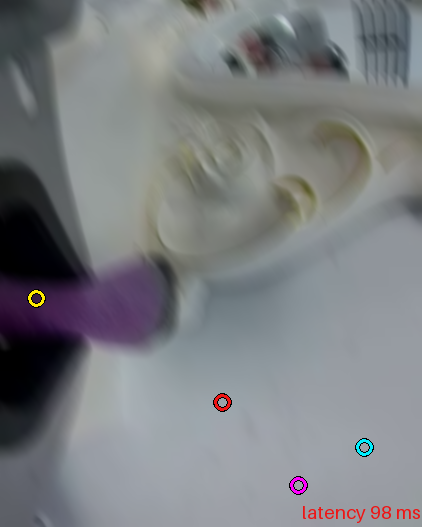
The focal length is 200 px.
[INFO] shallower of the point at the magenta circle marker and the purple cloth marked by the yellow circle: purple cloth marked by the yellow circle
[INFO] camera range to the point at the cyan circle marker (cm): 9.5
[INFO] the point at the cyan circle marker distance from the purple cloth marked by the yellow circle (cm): 22.7
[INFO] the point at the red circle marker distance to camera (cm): 15.1
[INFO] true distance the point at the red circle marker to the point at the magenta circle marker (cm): 9.8
